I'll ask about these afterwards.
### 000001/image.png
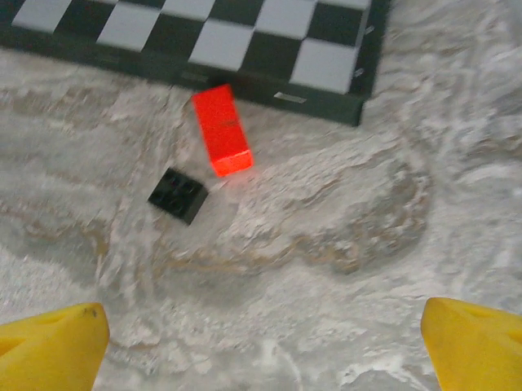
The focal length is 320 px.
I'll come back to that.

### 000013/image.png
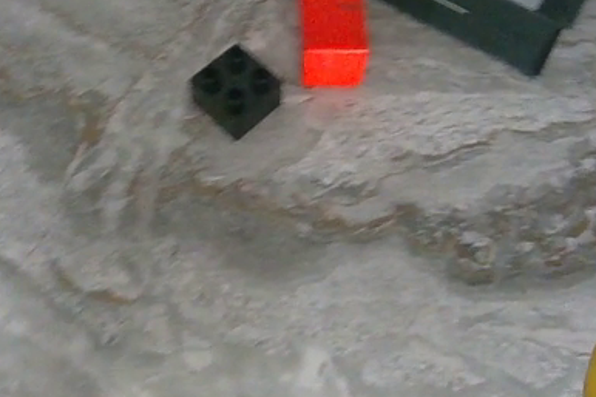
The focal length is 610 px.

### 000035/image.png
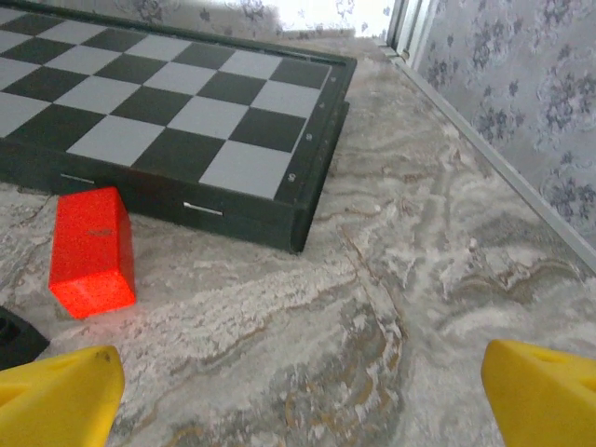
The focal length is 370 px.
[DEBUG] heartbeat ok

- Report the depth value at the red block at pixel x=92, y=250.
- 17.0 cm
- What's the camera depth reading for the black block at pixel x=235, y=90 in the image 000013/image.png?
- 27.6 cm
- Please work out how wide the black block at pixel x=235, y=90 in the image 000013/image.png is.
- 3.6 cm
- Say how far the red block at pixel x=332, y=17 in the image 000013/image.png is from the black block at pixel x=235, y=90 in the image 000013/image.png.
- 5.8 cm
